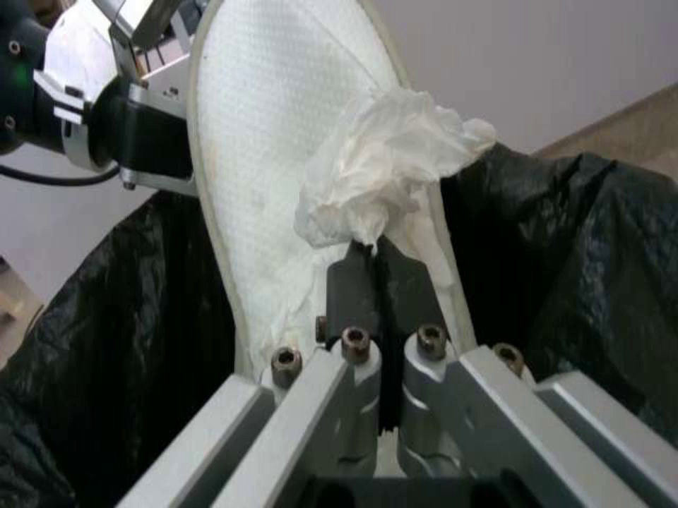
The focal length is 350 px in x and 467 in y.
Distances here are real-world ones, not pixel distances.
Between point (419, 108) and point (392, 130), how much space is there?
0.040 feet

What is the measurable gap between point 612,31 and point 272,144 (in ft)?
2.765

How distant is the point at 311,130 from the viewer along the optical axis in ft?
0.572

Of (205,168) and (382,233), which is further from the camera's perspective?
(205,168)

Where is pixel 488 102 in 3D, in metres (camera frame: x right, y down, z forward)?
(0.307, -0.237, 0.716)

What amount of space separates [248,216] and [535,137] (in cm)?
78.2

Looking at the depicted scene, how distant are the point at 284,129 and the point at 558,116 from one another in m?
0.792

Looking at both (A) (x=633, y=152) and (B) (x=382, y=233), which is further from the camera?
(A) (x=633, y=152)

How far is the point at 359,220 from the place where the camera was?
4.91 inches

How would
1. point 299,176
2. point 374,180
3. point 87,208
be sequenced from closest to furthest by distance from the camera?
point 374,180
point 299,176
point 87,208

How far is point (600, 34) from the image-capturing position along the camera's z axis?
702 mm

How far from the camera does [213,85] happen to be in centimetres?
19.5

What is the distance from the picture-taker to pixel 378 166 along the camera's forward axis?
0.125 m

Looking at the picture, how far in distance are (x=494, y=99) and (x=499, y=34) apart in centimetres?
9.2

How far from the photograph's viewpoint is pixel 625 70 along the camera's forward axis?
0.743 meters

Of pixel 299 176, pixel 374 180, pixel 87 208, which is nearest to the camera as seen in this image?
pixel 374 180

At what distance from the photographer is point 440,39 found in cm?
64.9

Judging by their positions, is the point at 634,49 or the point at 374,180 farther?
the point at 634,49

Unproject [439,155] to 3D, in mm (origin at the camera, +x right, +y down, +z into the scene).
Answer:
(37, -28, 128)

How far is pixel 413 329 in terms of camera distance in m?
0.096

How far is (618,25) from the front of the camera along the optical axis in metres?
0.700

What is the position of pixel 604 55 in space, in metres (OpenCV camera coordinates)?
(0.551, -0.313, 0.720)

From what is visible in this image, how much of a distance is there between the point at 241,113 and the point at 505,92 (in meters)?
0.684
